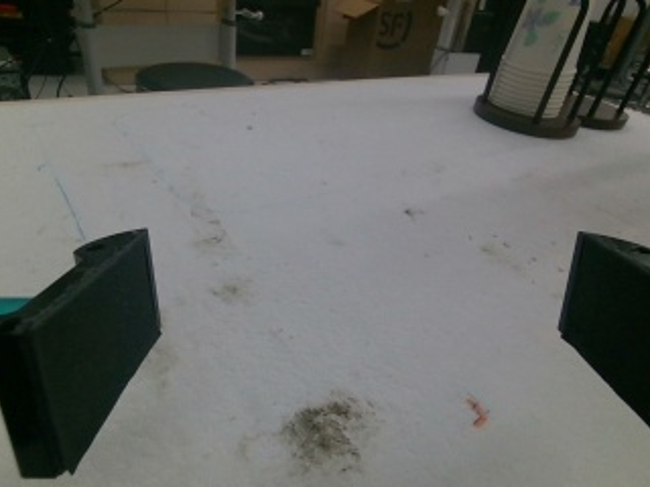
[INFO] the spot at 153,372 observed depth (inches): 6
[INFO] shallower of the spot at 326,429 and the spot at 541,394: spot at 326,429
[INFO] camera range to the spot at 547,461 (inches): 6
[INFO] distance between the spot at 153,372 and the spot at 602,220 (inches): 12
